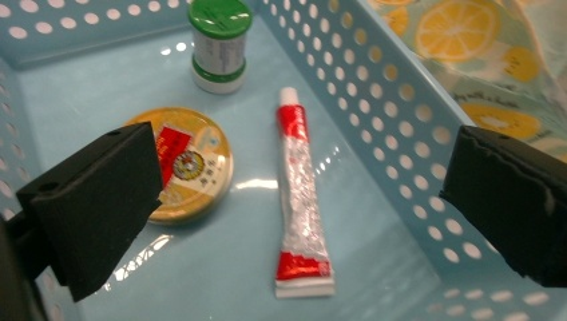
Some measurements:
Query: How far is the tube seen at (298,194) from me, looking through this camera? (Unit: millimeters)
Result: 174 mm.
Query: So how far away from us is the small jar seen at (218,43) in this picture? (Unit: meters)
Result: 0.176 m.
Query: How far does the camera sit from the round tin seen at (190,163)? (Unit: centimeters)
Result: 16.5 cm.
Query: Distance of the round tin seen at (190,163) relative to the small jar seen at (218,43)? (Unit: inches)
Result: 3.0 in.
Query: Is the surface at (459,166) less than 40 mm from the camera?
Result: No.
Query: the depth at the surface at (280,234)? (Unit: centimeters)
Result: 18.1 cm.
